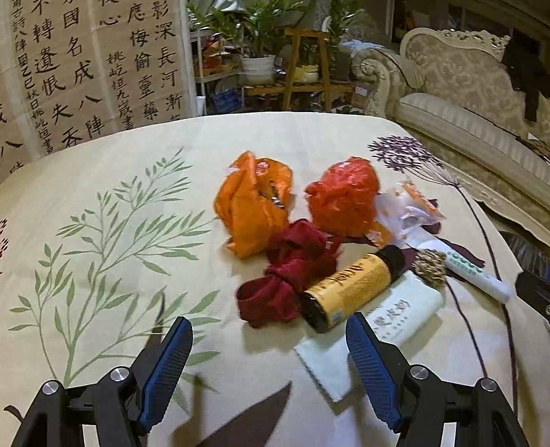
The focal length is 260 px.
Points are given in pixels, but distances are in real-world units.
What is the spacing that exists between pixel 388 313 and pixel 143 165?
11.18 inches

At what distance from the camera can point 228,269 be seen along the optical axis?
0.541 feet

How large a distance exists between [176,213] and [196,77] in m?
1.158

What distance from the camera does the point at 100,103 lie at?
66.8cm

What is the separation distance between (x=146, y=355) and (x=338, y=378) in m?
0.090

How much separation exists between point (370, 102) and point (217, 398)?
1.692 metres

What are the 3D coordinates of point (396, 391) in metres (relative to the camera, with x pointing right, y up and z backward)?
(0.038, -0.050, -0.061)

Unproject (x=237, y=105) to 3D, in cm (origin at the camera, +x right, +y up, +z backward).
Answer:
(-20.6, 66.7, -136.6)

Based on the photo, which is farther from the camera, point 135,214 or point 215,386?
point 135,214

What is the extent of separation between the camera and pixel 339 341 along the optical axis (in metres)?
0.125

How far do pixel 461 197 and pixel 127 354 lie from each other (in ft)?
1.065

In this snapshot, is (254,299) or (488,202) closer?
(254,299)

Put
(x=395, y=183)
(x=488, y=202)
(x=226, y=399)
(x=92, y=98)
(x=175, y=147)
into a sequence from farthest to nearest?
(x=488, y=202)
(x=92, y=98)
(x=175, y=147)
(x=395, y=183)
(x=226, y=399)

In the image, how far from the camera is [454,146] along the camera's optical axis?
46.37 inches

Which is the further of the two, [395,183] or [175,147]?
[175,147]

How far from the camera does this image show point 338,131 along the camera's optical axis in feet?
1.101

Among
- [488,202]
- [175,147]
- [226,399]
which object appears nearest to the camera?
[226,399]

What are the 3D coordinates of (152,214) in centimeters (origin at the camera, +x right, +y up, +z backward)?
(-10.3, 0.9, -20.7)

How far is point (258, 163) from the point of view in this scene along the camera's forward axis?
7.88 inches

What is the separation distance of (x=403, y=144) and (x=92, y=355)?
1.287 ft

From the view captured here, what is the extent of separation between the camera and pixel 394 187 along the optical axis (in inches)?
7.99

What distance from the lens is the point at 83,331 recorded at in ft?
0.404

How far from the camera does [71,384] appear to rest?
3.80 inches
